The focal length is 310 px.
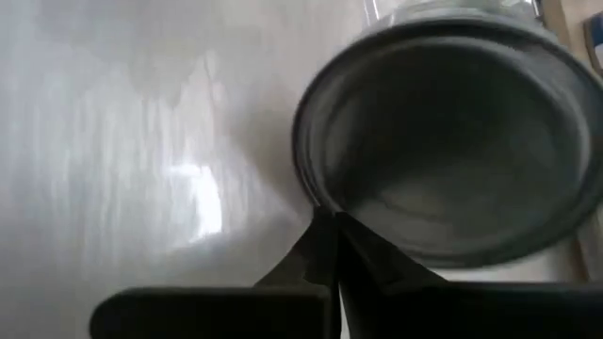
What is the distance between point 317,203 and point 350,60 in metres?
0.053

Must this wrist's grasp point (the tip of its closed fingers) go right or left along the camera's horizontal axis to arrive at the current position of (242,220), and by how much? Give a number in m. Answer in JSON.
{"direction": "left", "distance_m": 0.033}

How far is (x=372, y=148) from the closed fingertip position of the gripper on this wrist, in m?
0.031

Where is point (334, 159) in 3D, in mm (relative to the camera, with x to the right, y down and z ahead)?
(11, -5, 115)

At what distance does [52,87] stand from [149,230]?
0.154ft

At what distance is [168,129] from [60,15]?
1.65 inches

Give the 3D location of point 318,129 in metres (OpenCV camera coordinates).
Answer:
(0.004, -0.015, 0.112)

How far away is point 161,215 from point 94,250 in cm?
1.9

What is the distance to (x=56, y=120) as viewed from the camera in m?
0.082

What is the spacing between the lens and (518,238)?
110mm

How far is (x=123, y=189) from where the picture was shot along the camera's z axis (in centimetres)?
8.8

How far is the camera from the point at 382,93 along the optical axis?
0.106 meters

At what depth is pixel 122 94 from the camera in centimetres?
9.2

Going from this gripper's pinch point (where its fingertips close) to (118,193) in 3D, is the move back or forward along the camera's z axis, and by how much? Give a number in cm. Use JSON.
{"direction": "back", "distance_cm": 2.2}

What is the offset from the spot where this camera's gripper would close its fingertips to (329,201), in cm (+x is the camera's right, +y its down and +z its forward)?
(-0.2, -0.7, 0.8)

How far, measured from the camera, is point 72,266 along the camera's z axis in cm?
7.8

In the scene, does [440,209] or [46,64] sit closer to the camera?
[46,64]

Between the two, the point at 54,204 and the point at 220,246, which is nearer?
the point at 54,204

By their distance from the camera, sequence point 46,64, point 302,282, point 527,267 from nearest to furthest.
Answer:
point 302,282, point 46,64, point 527,267

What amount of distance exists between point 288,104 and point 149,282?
0.081 m

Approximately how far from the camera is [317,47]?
143mm

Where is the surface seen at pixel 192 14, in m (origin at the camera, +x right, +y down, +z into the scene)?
(-0.041, -0.057, 0.110)

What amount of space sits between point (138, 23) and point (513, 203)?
0.470 ft

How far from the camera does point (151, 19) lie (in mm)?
101

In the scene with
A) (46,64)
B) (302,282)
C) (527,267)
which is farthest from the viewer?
(527,267)

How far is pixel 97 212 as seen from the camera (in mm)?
84

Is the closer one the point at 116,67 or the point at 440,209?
the point at 116,67
